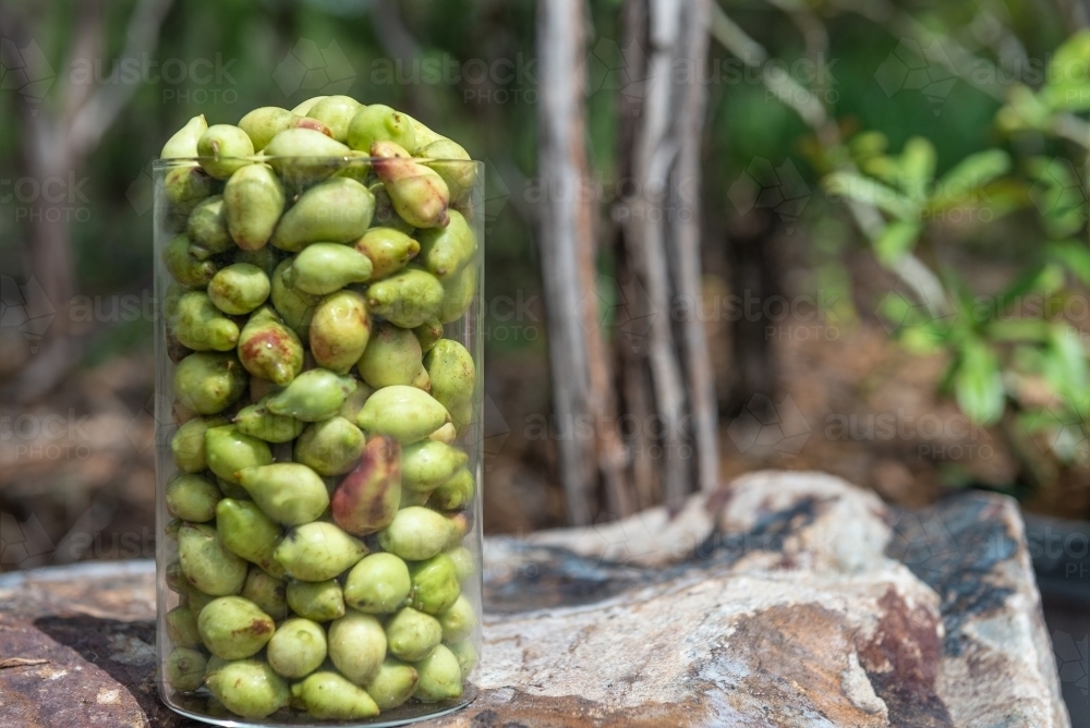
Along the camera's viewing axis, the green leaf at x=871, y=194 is 81.8 centimeters out.
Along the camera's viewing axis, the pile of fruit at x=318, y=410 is 49.5 centimeters out.
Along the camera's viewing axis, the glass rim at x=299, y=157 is 49.9 centimeters out.
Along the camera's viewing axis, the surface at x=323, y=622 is 50.4 centimeters out.
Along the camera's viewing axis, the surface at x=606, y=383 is 88.1 centimeters out.
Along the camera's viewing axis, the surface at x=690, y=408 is 89.0 centimeters out.
